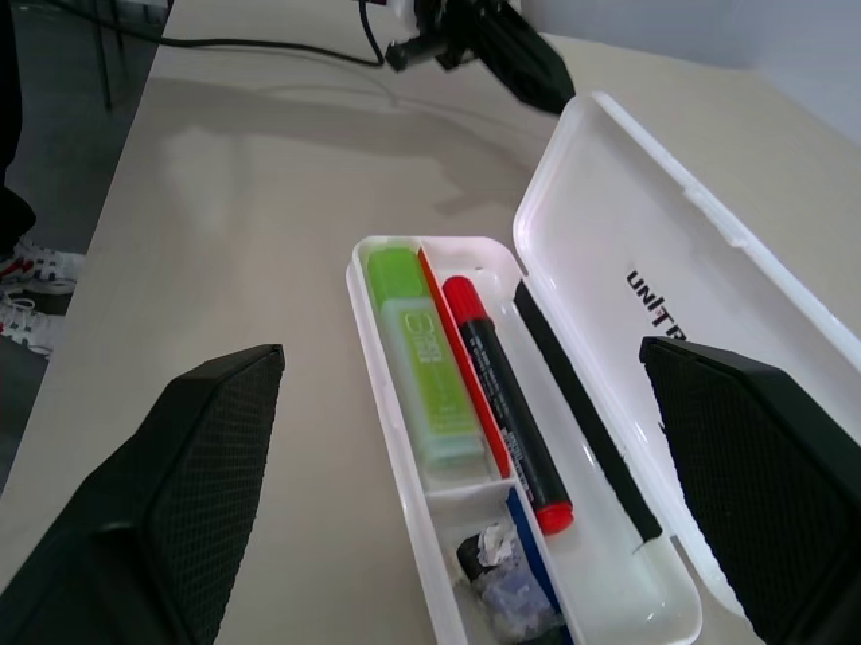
**Question:** need width of the red marker seen at [505, 405]
Give it in mm.
**Answer:** 14

**Question:** Measure how far the green marker seen at [424, 355] and the thin black pen seen at [584, 410] are from each other. Give it in mm.
**Answer:** 76

